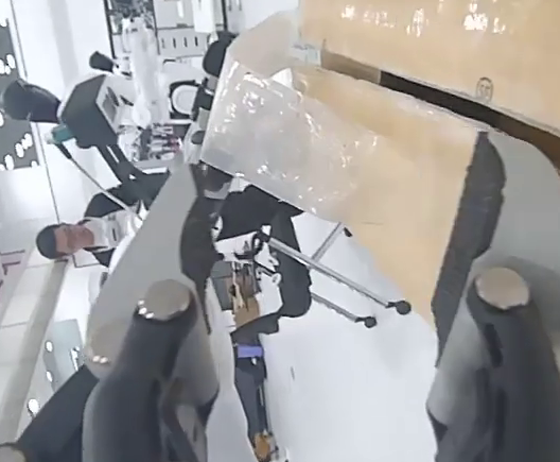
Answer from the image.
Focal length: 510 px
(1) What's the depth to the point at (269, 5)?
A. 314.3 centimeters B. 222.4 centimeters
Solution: A.
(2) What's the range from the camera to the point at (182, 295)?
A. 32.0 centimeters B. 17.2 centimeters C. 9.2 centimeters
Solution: C.
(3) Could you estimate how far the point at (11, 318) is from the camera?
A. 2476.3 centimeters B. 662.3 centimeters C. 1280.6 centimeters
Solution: B.
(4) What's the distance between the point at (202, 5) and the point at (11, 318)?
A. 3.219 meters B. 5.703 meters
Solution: B.
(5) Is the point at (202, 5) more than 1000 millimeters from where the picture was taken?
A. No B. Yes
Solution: B.
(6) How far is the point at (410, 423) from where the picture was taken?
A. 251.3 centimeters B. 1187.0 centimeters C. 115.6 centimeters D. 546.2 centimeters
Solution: A.
